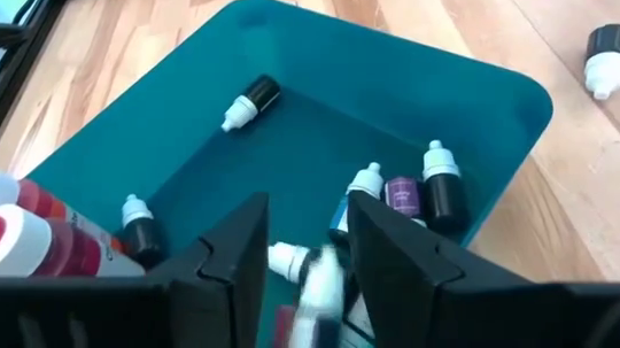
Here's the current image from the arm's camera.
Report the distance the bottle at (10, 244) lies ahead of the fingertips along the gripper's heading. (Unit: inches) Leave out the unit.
0.4
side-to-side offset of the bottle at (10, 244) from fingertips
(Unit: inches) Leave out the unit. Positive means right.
-4.0
